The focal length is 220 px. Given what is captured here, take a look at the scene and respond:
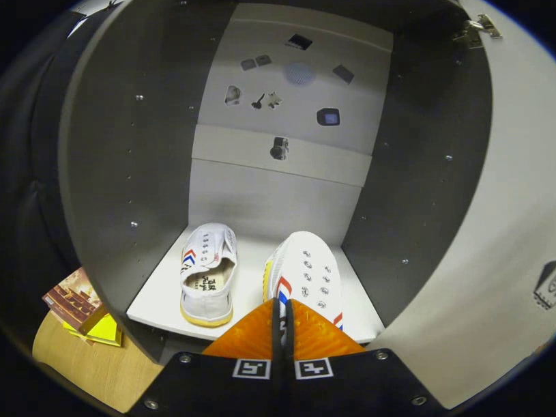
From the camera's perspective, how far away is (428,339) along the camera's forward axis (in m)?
0.147

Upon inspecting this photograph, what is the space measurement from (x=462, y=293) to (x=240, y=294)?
271 millimetres

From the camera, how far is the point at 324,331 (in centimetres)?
9.6

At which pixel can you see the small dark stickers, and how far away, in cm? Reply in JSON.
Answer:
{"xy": [258, 104], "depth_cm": 36.5}

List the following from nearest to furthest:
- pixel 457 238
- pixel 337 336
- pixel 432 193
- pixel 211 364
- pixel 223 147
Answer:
pixel 211 364
pixel 337 336
pixel 457 238
pixel 432 193
pixel 223 147

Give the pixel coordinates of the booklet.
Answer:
(80, 304)

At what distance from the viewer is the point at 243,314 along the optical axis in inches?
9.90

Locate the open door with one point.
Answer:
(524, 226)

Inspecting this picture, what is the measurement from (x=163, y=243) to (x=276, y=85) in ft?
1.225

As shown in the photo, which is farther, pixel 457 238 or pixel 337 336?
pixel 457 238

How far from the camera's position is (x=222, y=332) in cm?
21.6

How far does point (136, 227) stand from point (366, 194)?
0.386m

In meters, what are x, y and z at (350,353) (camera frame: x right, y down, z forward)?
(0.029, 0.068, 0.069)

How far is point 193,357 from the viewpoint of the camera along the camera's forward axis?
0.065 m

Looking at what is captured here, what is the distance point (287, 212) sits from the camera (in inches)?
17.52

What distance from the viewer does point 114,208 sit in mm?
180

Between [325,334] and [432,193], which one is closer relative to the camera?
[325,334]

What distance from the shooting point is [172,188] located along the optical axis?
13.17 inches

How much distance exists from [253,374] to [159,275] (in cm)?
27.8

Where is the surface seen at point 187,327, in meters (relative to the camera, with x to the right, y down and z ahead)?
(-0.106, 0.159, 0.210)
